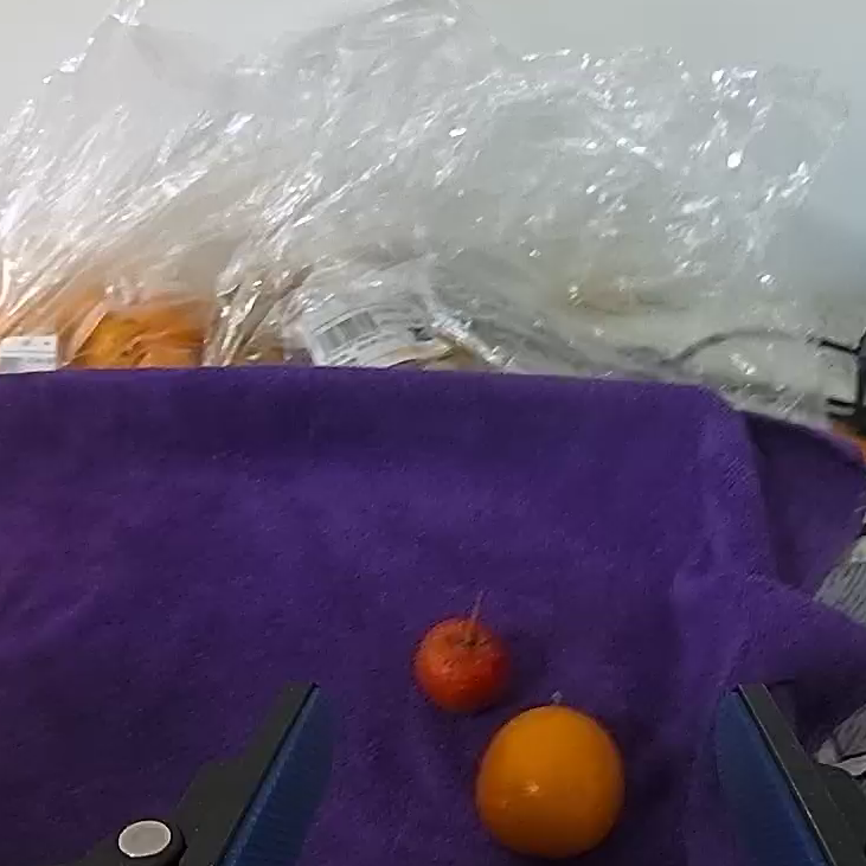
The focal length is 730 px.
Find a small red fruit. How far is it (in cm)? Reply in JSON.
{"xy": [461, 666], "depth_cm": 17.0}
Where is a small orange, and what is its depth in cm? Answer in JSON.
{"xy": [553, 763], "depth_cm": 14.0}
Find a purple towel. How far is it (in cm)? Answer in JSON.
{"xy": [158, 549], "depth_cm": 22.3}
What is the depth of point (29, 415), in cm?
25.2
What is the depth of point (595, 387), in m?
0.23
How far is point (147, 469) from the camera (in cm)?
25.1
